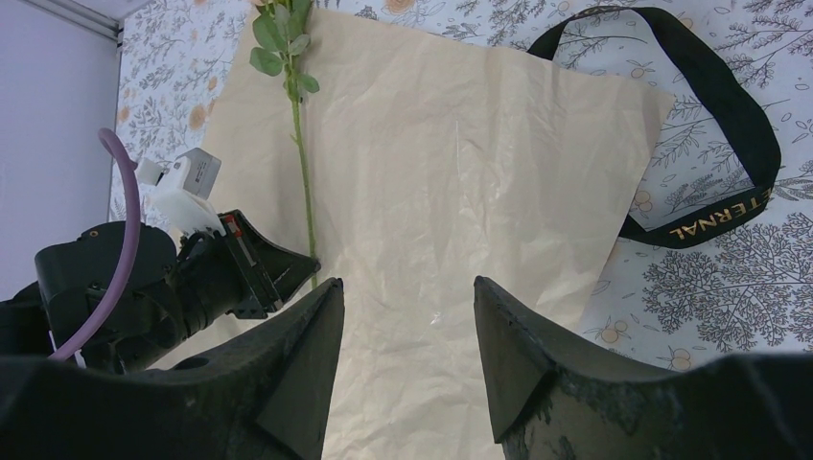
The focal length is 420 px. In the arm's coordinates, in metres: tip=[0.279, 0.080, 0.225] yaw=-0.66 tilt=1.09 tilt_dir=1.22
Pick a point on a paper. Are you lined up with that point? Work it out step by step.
Paper: pixel (481, 148)
Where the gripper would land if lowered vertically: (545, 287)
Gap right in the image ≈ -0.051 m
Gap up in the image ≈ 0.123 m
Image right, in the arm's axes = (cos(yaw), sin(yaw)) = (cos(-0.66), sin(-0.66)) = (0.790, -0.613)
Image up, in the arm's axes = (-sin(yaw), cos(yaw)) = (0.613, 0.790)
Move = gap right · image right + gap up · image up = -0.051 · (0.790, -0.613) + 0.123 · (0.613, 0.790) = (0.035, 0.128) m
New position = tip + move = (0.279, 0.080) + (0.035, 0.128) = (0.314, 0.208) m
Length of the move = √(0.035² + 0.128²) = 0.133 m
Lined up (within 0.02 m)? 0.133 ≥ 0.02, so no
